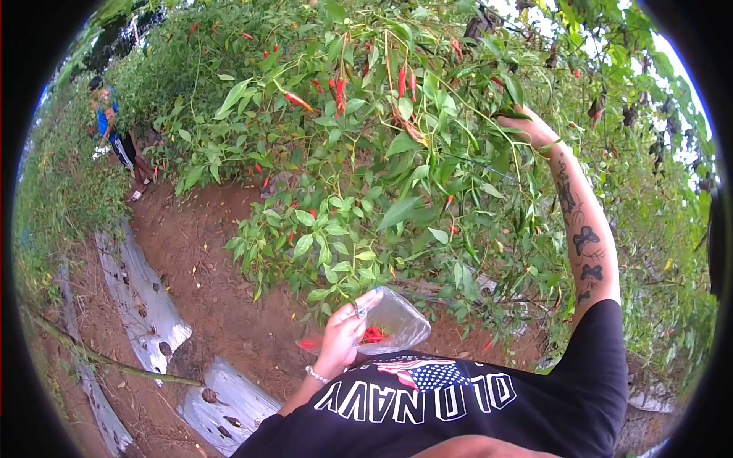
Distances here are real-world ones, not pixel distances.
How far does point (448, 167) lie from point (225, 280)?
166.0 cm

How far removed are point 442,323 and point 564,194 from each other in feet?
4.410

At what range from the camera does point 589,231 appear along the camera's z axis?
0.208 meters

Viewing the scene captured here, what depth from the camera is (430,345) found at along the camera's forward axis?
135.2cm

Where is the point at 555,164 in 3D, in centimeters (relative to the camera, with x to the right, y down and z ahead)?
(26.3, -10.9, 24.0)

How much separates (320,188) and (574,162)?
1.577 feet

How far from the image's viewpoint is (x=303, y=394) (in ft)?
0.974

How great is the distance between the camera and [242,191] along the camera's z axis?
1725 mm

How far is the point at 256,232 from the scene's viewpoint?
0.496m

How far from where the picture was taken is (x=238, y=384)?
0.933 meters

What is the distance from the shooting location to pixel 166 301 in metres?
1.132

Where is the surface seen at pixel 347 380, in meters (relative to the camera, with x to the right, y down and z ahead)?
(-0.028, 0.177, 0.258)

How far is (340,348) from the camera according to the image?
1.068 ft

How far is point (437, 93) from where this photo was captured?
212 millimetres

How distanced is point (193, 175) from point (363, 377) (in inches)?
20.54

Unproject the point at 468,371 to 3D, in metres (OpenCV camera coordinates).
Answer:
(0.122, 0.163, 0.240)

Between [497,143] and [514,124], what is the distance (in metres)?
0.074

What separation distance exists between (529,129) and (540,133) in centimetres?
1.9
